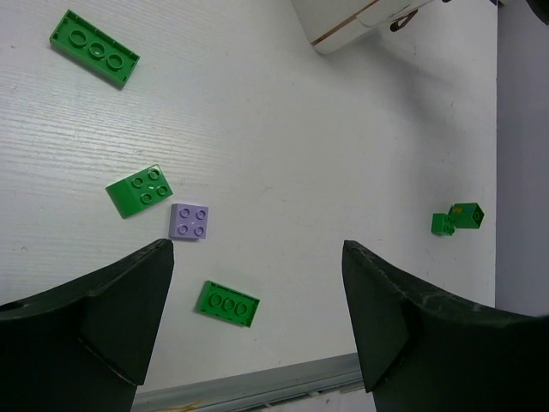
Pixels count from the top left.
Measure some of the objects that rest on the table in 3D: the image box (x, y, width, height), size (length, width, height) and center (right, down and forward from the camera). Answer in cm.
green toy brick: [106, 165, 66, 53], [4.7, 3.1, 2.1], [-12.2, -1.3, 30.3] cm
purple toy brick: [169, 203, 39, 36], [3.3, 3.2, 2.2], [-8.4, 1.6, 32.6] cm

